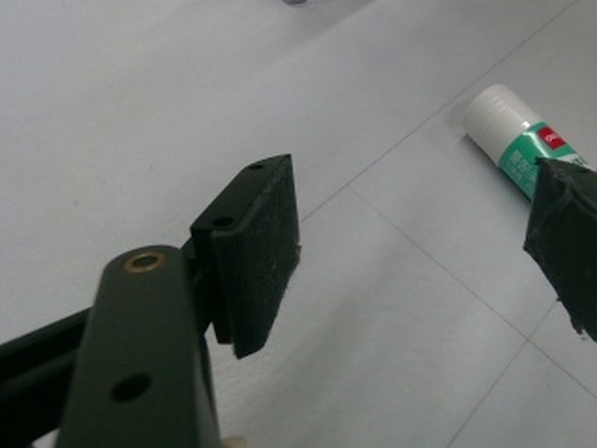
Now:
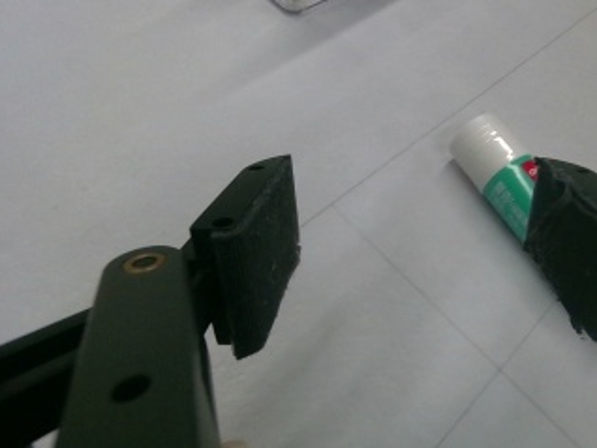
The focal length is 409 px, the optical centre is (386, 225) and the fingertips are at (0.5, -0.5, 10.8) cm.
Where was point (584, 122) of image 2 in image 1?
out of view
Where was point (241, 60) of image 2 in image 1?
[248, 52]
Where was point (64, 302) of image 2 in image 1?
[90, 293]
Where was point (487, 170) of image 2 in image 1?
[502, 140]
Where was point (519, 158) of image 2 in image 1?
[534, 125]
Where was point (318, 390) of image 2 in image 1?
[344, 367]
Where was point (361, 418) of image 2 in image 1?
[389, 393]
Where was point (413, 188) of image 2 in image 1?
[428, 165]
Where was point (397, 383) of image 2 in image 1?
[423, 356]
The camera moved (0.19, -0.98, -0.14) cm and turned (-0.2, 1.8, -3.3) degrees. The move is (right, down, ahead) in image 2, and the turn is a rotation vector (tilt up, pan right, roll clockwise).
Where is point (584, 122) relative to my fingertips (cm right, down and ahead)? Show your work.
In image 1: out of view, so can't triangulate
Estimated depth ~ 21.3 cm
Right of the camera = (x - centre x) * depth / focal length = (584 - 386) * 21.3 / 409 = 10.3 cm
Down from the camera = (y - centre y) * depth / focal length = (122 - 225) * 21.3 / 409 = -5.4 cm
From the fingertips = (right, down, depth) - fingertips = (10.3, -5.4, 21.3) - (0.5, -0.5, 10.8) = (9.8, -4.9, 10.5) cm
Would closing now pinch that exact spot? no
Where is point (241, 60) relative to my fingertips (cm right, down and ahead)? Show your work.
In image 1: (248, 52)
Lens distortion: small
With the camera's turn undone = (248, 52) rotated by (0.2, -1.8, 3.3) degrees = (244, 40)
Parallax in y = 40 - 60 = -20 px
Pixels from centre = 40 - 225 = -185 px
Depth = (focal length * move down - pixels from centre * move ahead) / parallax = (409 * (-0.98) - (-185) * (-0.14)) / (-20) = (-400.82 - 25.9) / (-20) = -426.72 / (-20) = 21.3 cm
Right of the camera = (x - centre x) * depth / focal length = (241 - 386) * 21.3 / 409 = -7.6 cm
Down from the camera = (y - centre y) * depth / focal length = (60 - 225) * 21.3 / 409 = -8.6 cm
From the fingertips = (right, down, depth) - fingertips = (-7.6, -8.6, 21.3) - (0.5, -0.5, 10.8) = (-8.1, -8.1, 10.5) cm
Would closing now pinch that exact spot? no
